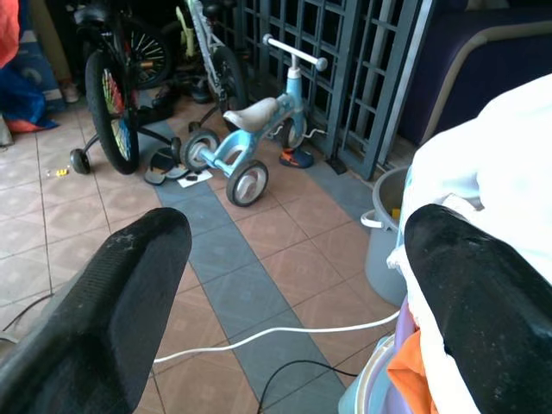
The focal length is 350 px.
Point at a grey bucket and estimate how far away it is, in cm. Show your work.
Pixel: (385, 280)
Edge pixels: (382, 296), (385, 173)
Size in pixels = sqrt((385 - 382)^2 + (296 - 173)^2) = 123 px
Real size ≈ 34.3 cm
Depth = focal length * real size / size in pixels = 350 * 34.3 / 123 = 97.6 cm
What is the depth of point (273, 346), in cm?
88.5
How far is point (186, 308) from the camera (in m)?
0.948
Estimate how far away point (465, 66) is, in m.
1.275
